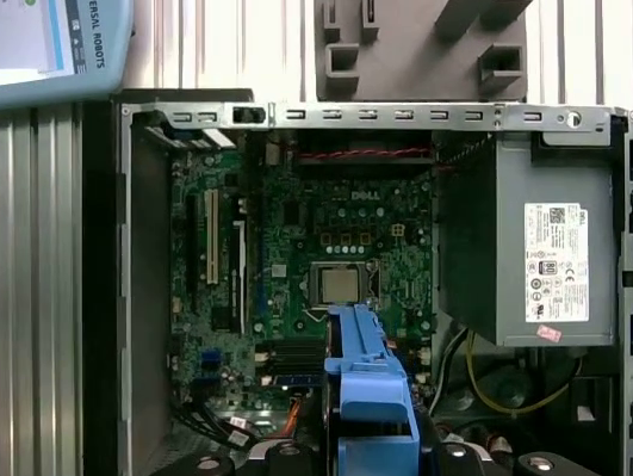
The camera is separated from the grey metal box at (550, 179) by 30.1cm.
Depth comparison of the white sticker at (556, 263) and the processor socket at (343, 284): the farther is the processor socket.
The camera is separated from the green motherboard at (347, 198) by 44.2cm.
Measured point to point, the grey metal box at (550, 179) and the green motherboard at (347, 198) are 18.8cm apart.
